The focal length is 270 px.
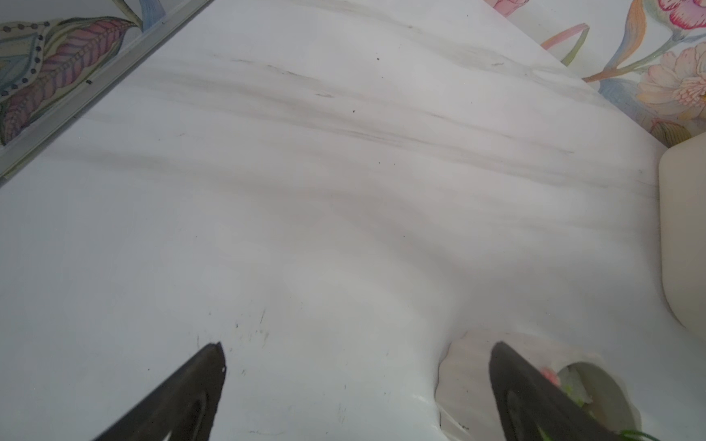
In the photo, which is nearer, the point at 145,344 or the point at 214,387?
the point at 214,387

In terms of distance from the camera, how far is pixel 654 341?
282 mm

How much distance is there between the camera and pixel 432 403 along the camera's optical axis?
0.208m

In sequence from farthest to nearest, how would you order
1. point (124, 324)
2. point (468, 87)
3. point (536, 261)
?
1. point (468, 87)
2. point (536, 261)
3. point (124, 324)

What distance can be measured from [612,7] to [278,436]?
1.705ft

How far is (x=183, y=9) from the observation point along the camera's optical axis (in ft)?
0.902

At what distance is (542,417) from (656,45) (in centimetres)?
46.5

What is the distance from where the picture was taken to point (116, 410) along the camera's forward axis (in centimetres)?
16.0

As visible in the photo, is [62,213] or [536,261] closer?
[62,213]

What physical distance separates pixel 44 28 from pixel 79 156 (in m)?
0.100

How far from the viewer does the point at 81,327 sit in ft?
0.536

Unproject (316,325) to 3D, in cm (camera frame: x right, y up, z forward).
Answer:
(-2.6, -6.9, 19.8)

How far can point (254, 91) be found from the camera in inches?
8.81

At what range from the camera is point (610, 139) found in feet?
1.128

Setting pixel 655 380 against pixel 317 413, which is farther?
pixel 655 380

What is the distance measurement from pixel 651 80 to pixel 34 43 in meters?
0.636

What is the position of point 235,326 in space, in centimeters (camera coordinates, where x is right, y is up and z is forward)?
(-7.7, -6.4, 18.4)

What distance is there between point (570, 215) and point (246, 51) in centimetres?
35.8

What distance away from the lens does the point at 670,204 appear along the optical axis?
32.0 centimetres

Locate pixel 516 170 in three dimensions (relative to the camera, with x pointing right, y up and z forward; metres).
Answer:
(0.175, 0.051, 0.285)

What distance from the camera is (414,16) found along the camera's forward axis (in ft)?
0.973

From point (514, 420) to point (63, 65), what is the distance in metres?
0.354

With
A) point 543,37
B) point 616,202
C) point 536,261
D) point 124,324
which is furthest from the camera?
point 543,37
